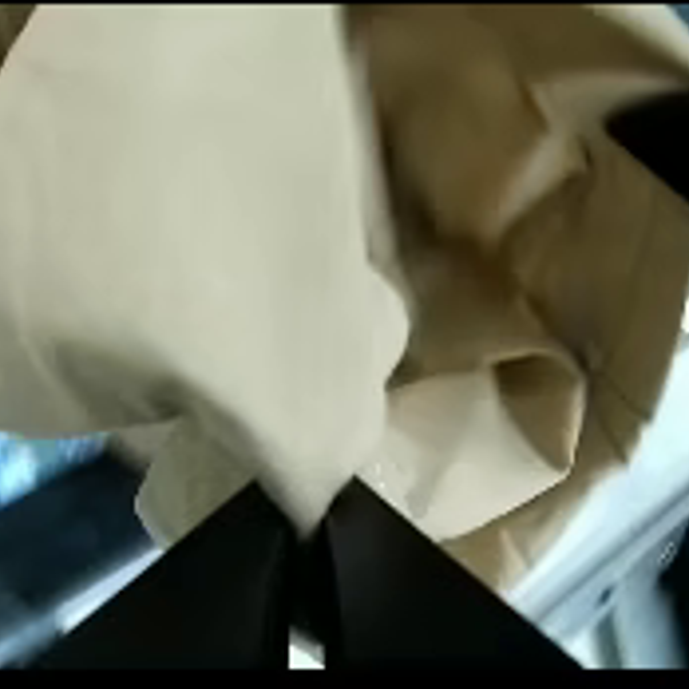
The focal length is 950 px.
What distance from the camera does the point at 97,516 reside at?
0.35 m

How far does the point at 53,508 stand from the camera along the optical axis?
34.4 centimetres

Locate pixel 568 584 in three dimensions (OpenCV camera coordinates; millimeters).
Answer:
(127, 136, 549)

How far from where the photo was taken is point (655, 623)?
1.955 ft

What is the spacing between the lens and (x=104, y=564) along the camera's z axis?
1.159ft

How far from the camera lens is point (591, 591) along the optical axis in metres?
0.56

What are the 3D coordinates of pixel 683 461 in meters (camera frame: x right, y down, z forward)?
(0.208, 0.072, 0.602)

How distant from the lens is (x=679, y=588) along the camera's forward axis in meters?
0.60

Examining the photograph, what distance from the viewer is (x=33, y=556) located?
34.1 cm

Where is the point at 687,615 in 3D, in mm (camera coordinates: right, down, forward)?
(210, 167, 600)

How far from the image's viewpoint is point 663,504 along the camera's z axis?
0.59 meters

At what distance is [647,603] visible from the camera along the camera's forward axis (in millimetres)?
589
